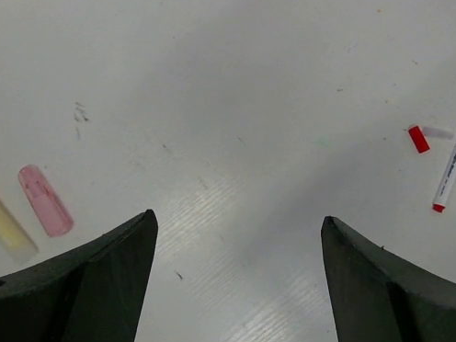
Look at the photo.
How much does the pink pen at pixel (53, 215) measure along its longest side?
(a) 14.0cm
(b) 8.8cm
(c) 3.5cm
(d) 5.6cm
b

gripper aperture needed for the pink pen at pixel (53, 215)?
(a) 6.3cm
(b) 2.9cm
b

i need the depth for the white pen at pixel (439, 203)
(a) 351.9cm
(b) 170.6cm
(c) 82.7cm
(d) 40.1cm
d

